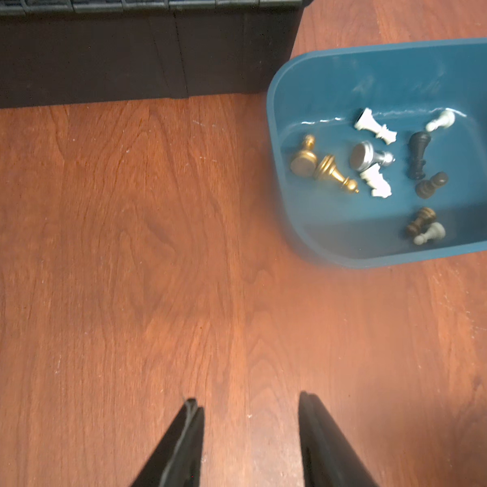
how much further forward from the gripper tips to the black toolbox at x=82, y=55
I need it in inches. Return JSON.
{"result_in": 7.4}
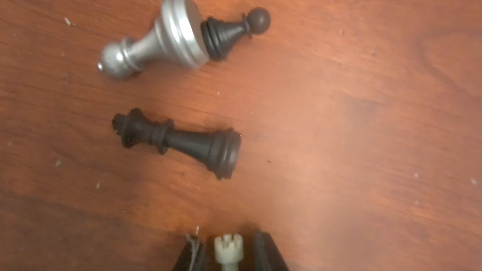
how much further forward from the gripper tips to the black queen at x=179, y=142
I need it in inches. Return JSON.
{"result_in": 0.4}
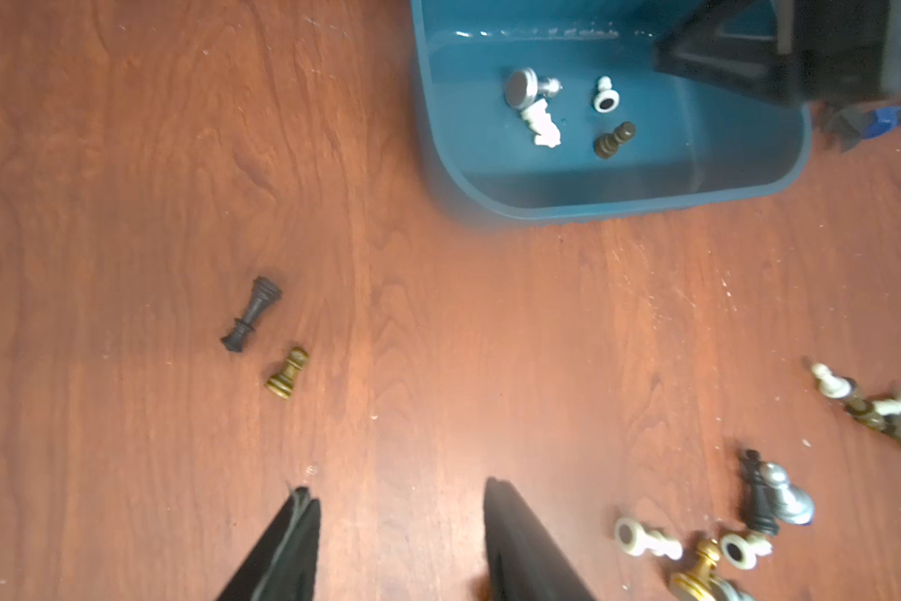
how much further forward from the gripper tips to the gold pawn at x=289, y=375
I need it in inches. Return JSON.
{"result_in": 4.4}
